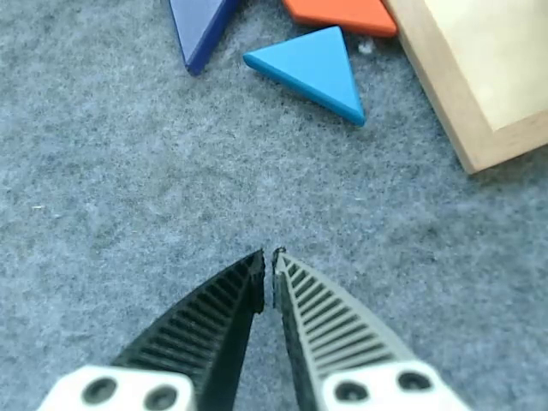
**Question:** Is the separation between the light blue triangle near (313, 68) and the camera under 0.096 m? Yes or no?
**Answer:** No.

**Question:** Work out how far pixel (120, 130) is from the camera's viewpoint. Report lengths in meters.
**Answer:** 0.140 m.

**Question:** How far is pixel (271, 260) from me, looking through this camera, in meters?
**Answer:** 0.128 m.

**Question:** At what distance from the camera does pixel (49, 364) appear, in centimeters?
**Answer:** 13.9 cm.

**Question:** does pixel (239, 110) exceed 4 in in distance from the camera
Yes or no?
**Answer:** Yes.

